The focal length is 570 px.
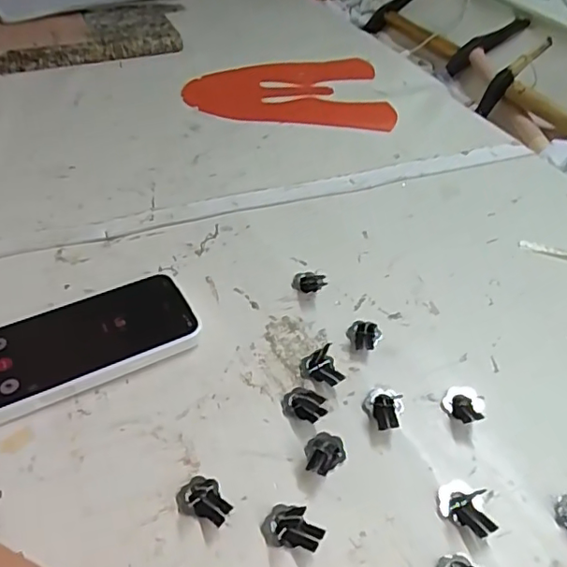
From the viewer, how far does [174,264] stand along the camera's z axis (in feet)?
1.642

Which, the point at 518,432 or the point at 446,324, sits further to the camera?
the point at 446,324

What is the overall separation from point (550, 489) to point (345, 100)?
0.559m

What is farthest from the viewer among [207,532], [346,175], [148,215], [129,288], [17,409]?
[346,175]

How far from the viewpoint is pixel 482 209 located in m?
0.570

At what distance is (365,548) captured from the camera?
32.5 cm

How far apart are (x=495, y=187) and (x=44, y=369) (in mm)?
470

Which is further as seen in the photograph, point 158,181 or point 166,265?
point 158,181

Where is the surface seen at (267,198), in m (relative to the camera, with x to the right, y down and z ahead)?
(-0.017, -0.086, 0.578)

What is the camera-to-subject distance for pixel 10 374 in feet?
1.282

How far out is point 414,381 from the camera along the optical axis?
0.413 meters

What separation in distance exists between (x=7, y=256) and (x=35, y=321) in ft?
0.330

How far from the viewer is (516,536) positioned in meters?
0.332

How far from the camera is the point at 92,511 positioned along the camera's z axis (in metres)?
0.337

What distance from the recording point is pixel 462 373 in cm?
42.1

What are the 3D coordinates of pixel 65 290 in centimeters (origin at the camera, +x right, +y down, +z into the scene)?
(-18.0, 0.6, 46.8)

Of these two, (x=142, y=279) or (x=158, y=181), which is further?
(x=158, y=181)

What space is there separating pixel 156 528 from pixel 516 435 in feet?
0.787

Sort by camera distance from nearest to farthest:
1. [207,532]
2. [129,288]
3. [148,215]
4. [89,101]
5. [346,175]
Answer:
1. [207,532]
2. [129,288]
3. [148,215]
4. [346,175]
5. [89,101]

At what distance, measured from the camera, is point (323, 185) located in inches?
23.55

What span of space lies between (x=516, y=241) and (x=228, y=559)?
385mm

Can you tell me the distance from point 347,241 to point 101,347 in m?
0.238

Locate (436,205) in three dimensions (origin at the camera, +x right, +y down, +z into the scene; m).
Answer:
(0.154, -0.079, 0.573)
